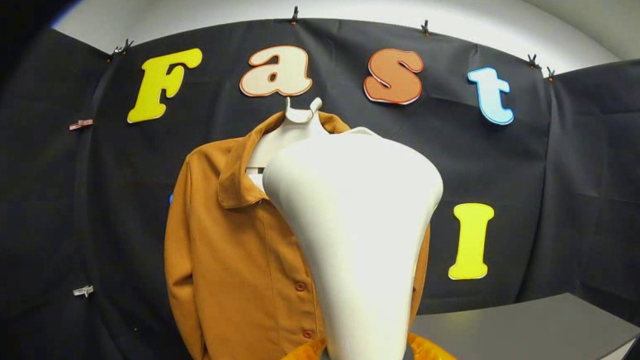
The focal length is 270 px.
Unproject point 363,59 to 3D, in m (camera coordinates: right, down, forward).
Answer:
(0.123, -0.466, 0.816)

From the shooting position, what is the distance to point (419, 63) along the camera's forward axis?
0.81 metres

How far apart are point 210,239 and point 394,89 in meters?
0.73

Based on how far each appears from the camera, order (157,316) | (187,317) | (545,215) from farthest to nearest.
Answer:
(545,215), (157,316), (187,317)

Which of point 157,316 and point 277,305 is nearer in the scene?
point 277,305

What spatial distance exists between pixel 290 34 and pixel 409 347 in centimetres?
100.8

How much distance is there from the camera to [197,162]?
417mm

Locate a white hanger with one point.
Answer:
(298,121)

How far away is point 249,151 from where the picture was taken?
389 millimetres

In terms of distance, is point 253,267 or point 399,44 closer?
point 253,267

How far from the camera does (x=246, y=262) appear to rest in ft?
1.23

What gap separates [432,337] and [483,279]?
574mm

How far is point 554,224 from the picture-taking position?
0.74 m

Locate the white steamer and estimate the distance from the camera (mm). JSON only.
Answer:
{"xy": [357, 242], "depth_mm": 105}

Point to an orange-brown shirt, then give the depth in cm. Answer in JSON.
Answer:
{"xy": [224, 266], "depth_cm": 37.1}

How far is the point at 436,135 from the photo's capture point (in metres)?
0.81

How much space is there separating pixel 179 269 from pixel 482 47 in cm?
125.6

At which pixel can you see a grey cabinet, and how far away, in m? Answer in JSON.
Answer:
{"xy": [538, 344], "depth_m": 0.269}

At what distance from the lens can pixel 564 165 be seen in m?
0.74

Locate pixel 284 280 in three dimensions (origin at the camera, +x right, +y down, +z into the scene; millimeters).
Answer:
(-57, 165, 370)

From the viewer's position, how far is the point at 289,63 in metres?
0.81
